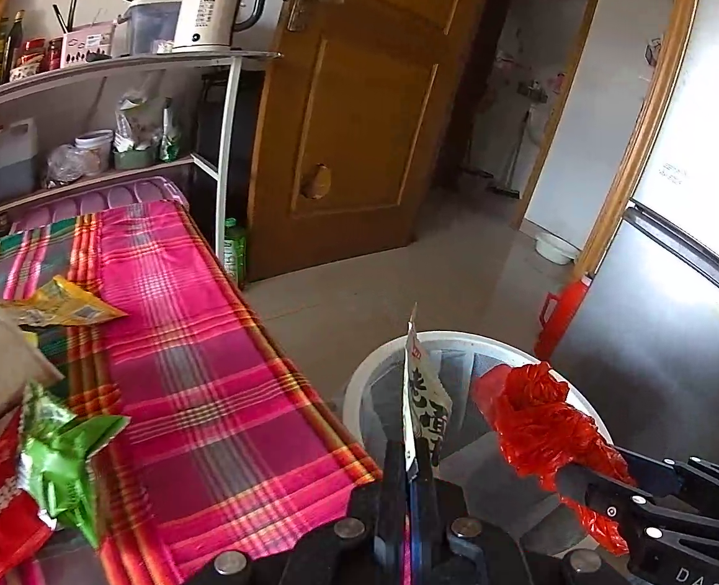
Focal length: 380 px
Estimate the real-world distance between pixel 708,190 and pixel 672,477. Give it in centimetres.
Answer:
54.3
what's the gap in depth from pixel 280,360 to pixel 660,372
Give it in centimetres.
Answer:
26.4
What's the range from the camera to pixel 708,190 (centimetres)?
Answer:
40.4
